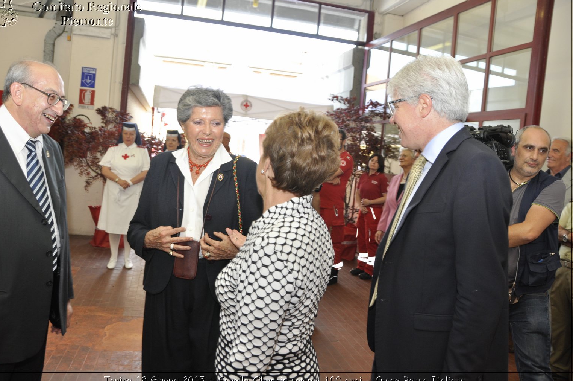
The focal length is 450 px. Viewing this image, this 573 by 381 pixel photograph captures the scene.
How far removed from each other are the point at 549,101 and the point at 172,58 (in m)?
17.6

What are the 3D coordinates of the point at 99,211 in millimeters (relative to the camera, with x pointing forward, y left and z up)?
(7615, 3158, -347)

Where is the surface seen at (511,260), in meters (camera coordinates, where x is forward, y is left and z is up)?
(2.64, -1.32, -0.41)

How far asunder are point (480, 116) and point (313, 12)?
15.6 feet

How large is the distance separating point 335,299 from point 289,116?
4402mm

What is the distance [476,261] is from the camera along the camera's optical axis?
1538mm

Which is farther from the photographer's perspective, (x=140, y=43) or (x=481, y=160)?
(x=140, y=43)

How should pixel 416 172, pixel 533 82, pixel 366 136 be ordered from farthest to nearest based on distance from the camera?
pixel 366 136 > pixel 533 82 > pixel 416 172

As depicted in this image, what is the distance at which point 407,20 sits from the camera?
9.50 meters

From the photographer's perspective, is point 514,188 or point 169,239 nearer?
point 169,239

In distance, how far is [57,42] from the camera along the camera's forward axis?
26.9 feet

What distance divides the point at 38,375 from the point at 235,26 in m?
7.87

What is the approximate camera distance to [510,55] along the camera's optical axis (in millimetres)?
5619

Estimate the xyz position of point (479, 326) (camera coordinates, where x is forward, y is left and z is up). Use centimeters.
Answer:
(154, -66, -46)

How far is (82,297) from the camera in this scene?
16.1 ft

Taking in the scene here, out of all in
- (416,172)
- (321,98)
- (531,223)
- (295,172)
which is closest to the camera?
(295,172)

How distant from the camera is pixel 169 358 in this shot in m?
2.14

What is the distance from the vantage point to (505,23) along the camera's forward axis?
579 centimetres

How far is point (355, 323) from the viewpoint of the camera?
190 inches

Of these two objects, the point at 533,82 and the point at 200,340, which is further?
the point at 533,82

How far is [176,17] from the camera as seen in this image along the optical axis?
856 cm

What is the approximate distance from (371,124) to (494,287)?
7.42 metres

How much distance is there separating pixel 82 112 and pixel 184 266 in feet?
23.6
